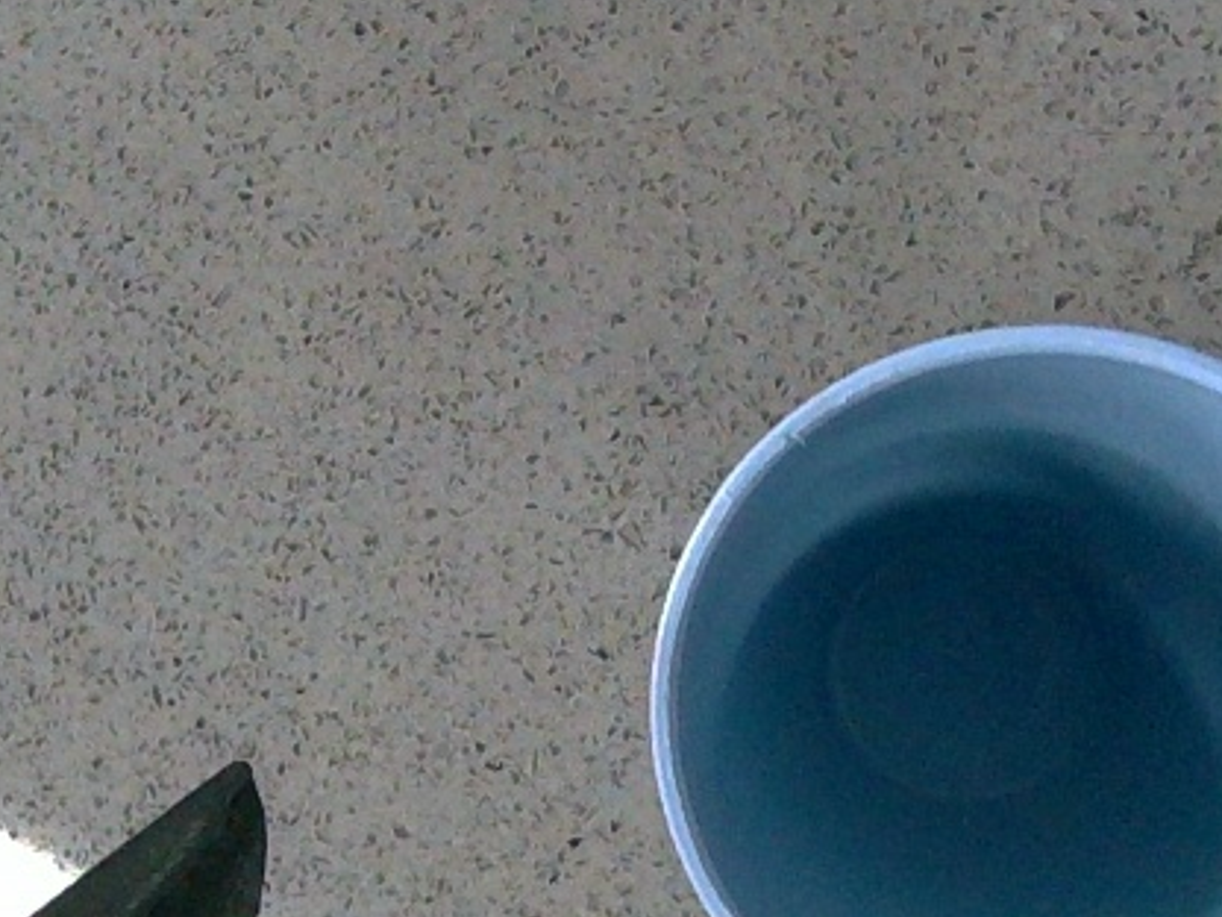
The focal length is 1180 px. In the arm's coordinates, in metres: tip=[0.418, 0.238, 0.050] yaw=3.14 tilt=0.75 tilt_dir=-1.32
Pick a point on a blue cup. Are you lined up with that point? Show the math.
Blue cup: pixel (1011, 603)
Where the gripper would land if it went straight down: (760, 805)
Offset right in the picture ≈ 0.037 m
Offset up in the picture ≈ 0.035 m
Picture right, in the arm's axes = (cos(yaw), sin(yaw)) = (cos(3.14), sin(3.14)) = (-1.000, 0.002)
Picture up, in the arm's axes = (-sin(yaw), cos(yaw)) = (-0.002, -1.000)
Move = offset right × picture right + offset up × picture up = 0.037 × (-1.000, 0.002) + 0.035 × (-0.002, -1.000) = (-0.037, -0.035) m
Goal = tip + move = (0.418, 0.238) + (-0.037, -0.035) = (0.381, 0.203) m
Distance to move = √((-0.037)² + (-0.035)²) = 0.051 m
Lined up (within 0.02 m)? 0.051 ≥ 0.02, so no
